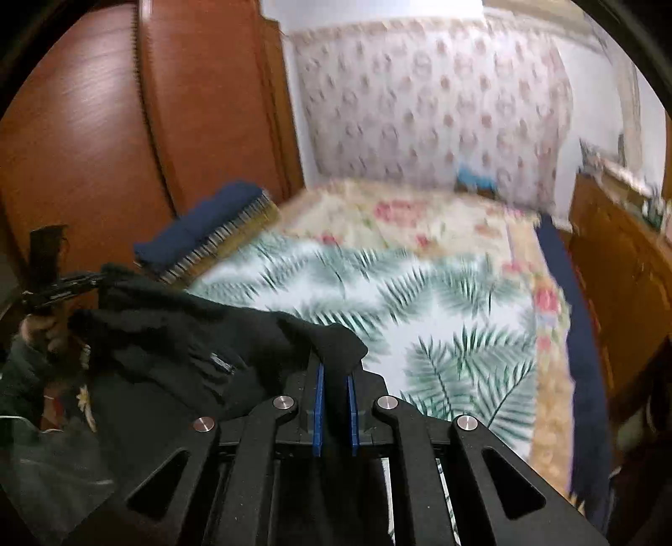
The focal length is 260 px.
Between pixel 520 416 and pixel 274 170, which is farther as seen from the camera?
pixel 274 170

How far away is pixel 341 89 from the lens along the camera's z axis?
1.823 meters

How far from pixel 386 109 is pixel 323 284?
1983mm

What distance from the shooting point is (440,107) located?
155.9 cm

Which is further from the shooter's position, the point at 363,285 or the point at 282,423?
the point at 363,285

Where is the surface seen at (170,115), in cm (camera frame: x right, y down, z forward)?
(-68.4, -70.4, 79.6)

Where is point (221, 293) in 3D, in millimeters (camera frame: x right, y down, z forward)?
(-187, 17, 421)

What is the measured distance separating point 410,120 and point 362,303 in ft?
6.416

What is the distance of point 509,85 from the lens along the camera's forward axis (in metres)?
1.181

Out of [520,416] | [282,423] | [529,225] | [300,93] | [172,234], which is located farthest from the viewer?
[300,93]

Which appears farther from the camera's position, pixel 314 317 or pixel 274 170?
pixel 274 170

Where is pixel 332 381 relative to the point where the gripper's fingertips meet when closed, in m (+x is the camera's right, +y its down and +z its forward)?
(-0.002, 0.004, -0.025)

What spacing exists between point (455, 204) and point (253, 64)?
1.388 meters

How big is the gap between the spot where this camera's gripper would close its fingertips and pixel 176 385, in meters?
0.166

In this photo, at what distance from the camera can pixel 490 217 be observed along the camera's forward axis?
1.180 meters

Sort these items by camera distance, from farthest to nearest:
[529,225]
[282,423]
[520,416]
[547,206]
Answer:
[547,206] > [529,225] > [520,416] > [282,423]

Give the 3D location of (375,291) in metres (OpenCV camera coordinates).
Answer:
(0.061, 0.011, 0.388)

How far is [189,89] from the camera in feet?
2.679

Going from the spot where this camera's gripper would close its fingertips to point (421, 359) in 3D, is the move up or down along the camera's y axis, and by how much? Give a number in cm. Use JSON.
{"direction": "down", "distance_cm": 5.0}

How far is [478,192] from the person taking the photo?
5.617 feet

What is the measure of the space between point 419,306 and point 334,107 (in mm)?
2230

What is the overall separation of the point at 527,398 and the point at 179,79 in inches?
56.77

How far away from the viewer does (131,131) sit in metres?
0.688

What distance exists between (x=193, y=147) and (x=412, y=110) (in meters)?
1.594

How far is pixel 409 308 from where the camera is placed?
351 mm

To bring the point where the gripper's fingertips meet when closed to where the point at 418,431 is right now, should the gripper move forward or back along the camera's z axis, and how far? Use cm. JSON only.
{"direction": "back", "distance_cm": 6.3}

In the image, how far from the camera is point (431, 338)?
1.000 ft
